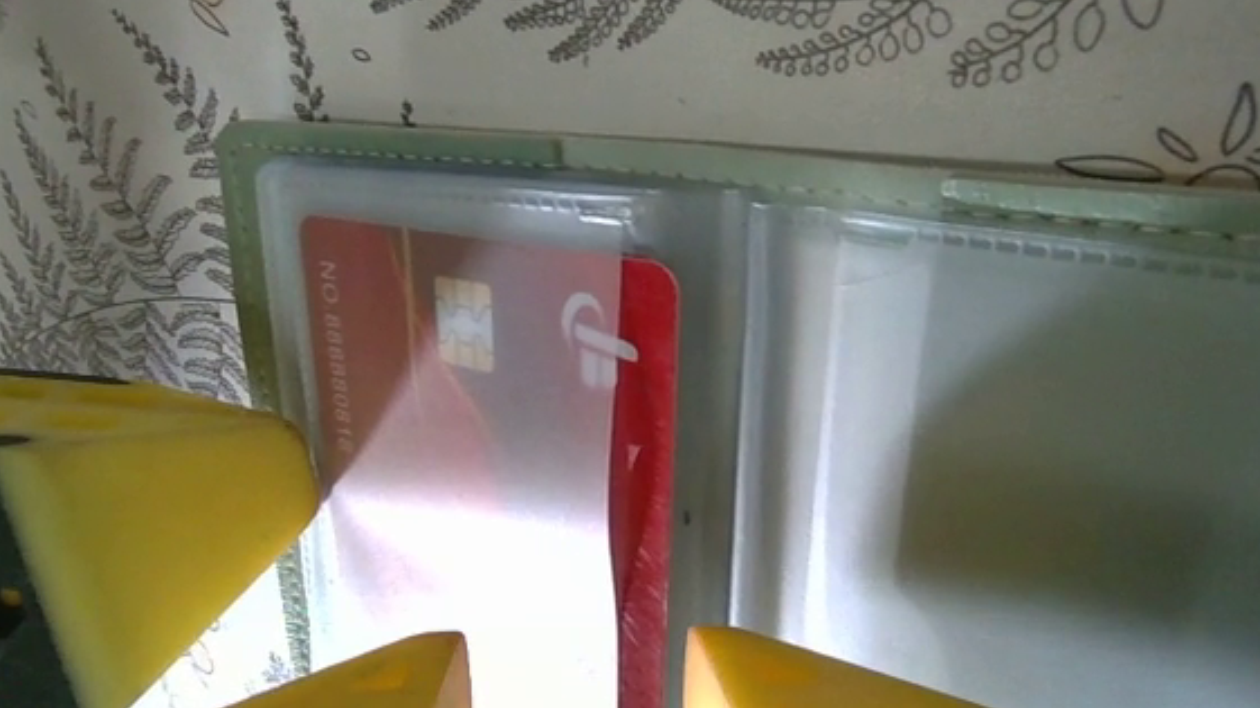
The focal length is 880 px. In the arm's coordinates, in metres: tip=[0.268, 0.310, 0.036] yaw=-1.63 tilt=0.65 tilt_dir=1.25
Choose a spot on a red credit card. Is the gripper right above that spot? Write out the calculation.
Red credit card: at (405, 331)
Spot straight below the gripper: (650, 609)
Offset right in the image ~ -0.033 m
Offset up in the image ~ 0.031 m
Image right, in the arm's axes = (cos(yaw), sin(yaw)) = (cos(-1.63), sin(-1.63)) = (-0.059, -0.998)
Image up, in the arm's axes = (-sin(yaw), cos(yaw)) = (0.998, -0.059)
Move = offset right * image right + offset up * image up = -0.033 * (-0.059, -0.998) + 0.031 * (0.998, -0.059) = (0.033, 0.031) m
New position = tip + move = (0.268, 0.310) + (0.033, 0.031) = (0.301, 0.341) m
Length of the move = sqrt(0.033**2 + 0.031**2) = 0.045 m
Lined up (within 0.02 m)? 0.045 >= 0.02, so no
